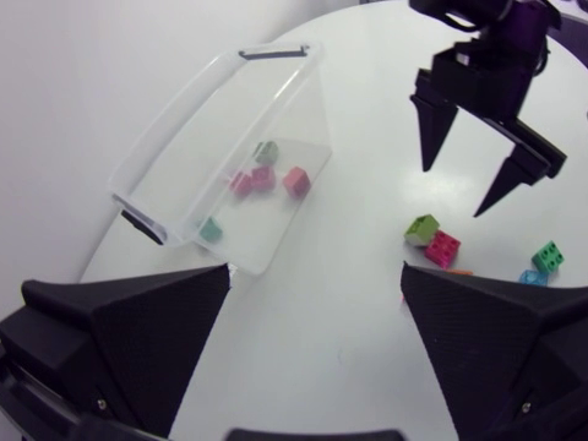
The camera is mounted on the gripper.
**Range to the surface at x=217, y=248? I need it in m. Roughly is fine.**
roughly 0.26 meters

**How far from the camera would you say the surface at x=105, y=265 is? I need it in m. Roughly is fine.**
roughly 0.49 meters

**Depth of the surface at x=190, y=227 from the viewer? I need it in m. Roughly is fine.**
roughly 0.21 meters

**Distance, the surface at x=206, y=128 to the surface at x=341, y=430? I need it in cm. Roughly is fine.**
roughly 43 centimeters

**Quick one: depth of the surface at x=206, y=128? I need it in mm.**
roughly 385 millimeters

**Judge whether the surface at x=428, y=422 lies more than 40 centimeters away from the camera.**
no

